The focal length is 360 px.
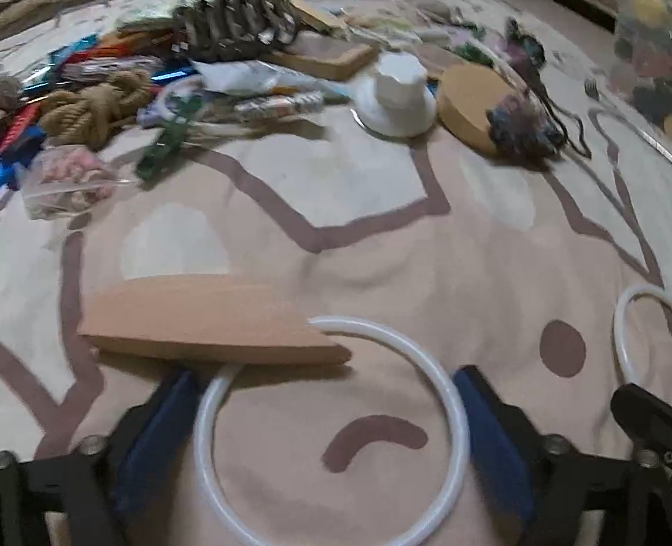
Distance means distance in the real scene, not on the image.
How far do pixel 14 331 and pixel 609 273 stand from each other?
0.273 m

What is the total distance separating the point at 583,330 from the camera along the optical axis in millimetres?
123

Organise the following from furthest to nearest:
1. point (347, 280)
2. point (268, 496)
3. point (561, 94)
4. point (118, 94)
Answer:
1. point (561, 94)
2. point (118, 94)
3. point (347, 280)
4. point (268, 496)

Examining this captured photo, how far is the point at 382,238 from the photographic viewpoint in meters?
0.146

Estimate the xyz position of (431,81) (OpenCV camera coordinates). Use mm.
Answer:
(67, -133, 218)

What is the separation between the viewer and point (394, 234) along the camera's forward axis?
0.147 metres

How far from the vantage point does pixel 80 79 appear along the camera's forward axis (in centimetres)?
18.6

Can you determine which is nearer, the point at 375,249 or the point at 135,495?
the point at 135,495

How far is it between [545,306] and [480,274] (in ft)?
0.103

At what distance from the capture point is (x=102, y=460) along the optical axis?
61 millimetres

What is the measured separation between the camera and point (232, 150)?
176mm

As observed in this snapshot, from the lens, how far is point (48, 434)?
81mm

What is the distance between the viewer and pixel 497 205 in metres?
0.164

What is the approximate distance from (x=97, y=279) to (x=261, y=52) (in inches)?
8.05

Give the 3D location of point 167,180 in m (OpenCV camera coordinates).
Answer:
(-0.084, -0.046, 0.161)

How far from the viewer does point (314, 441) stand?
0.095 meters

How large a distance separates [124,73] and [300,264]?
177 mm

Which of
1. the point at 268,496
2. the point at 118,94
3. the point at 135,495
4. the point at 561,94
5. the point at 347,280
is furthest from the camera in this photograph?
the point at 561,94

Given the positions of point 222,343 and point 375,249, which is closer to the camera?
point 222,343

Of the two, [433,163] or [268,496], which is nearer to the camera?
[268,496]

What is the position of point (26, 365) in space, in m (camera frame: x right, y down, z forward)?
(-0.116, 0.035, 0.095)

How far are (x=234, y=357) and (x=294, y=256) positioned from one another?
50 mm
